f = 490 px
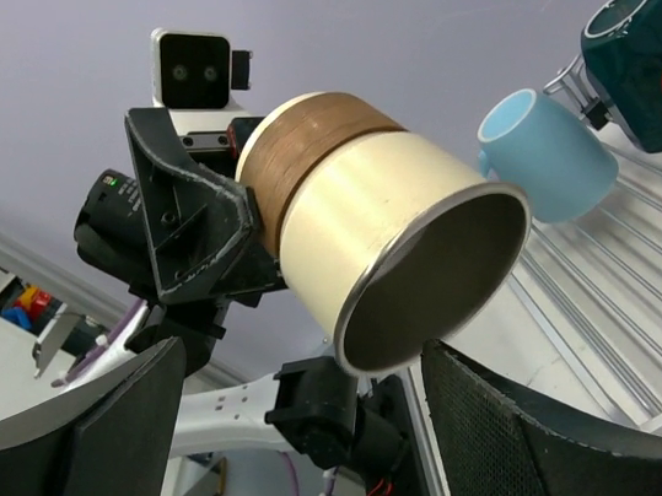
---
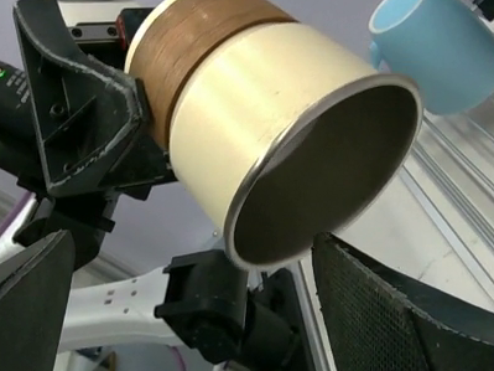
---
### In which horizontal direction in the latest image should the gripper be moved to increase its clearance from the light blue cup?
Left.

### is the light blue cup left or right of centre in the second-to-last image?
Right.

